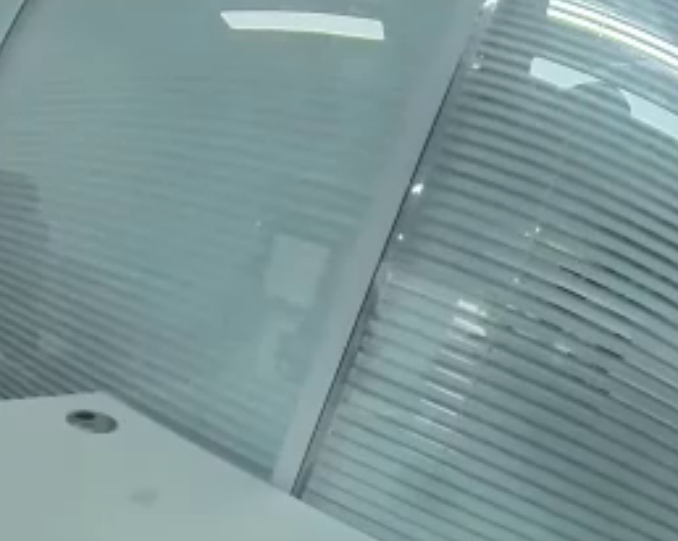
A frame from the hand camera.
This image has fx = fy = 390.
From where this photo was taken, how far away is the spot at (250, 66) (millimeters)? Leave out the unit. 587
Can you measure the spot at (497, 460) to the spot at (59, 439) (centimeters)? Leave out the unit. 50.2
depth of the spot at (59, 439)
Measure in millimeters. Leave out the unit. 362
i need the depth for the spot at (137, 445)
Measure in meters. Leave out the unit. 0.420
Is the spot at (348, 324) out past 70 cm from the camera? no
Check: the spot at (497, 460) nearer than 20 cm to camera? no
